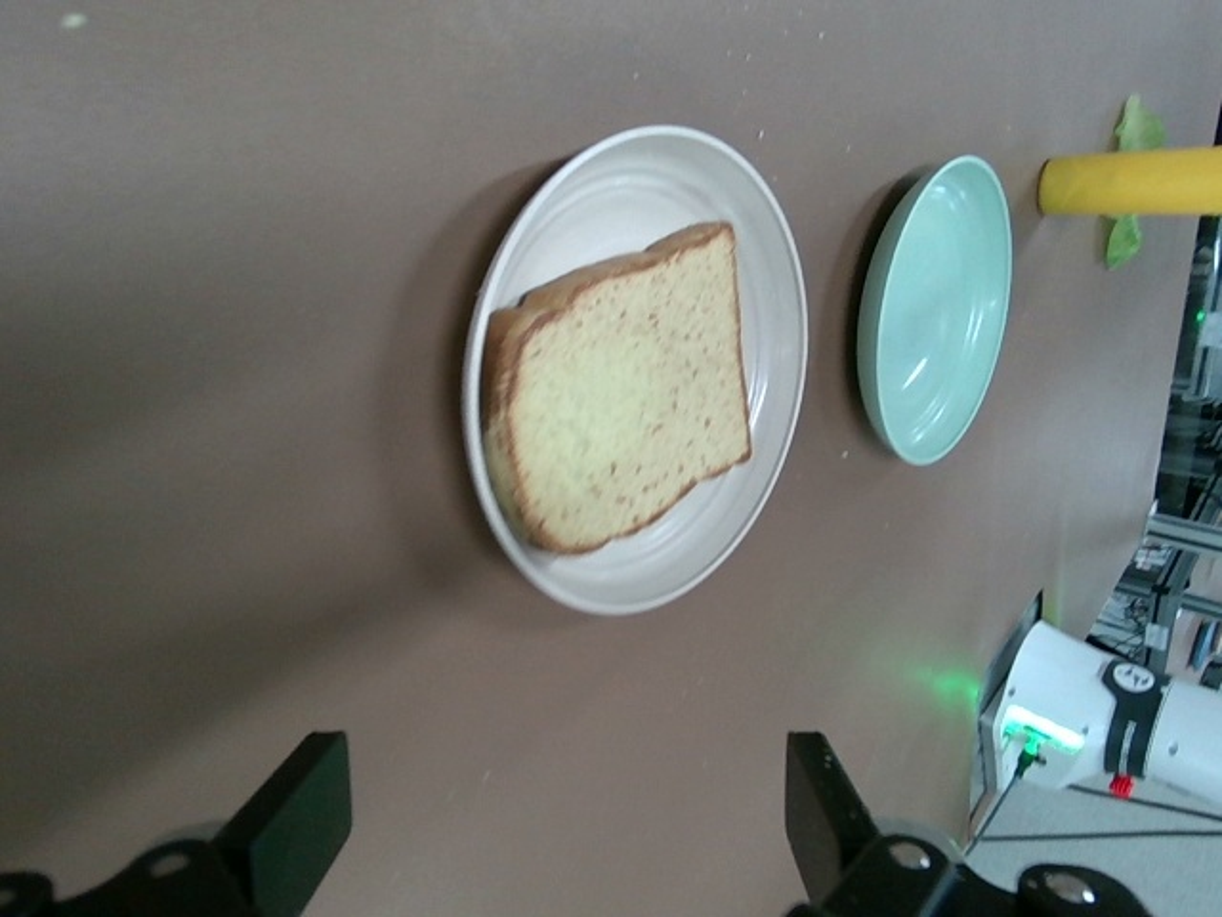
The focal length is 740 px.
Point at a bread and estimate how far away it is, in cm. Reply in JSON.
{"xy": [613, 371], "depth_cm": 30.0}
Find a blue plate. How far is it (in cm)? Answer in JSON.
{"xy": [936, 297], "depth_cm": 51.7}
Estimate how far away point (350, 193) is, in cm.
23.0
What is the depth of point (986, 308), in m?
0.556
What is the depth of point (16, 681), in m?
0.195
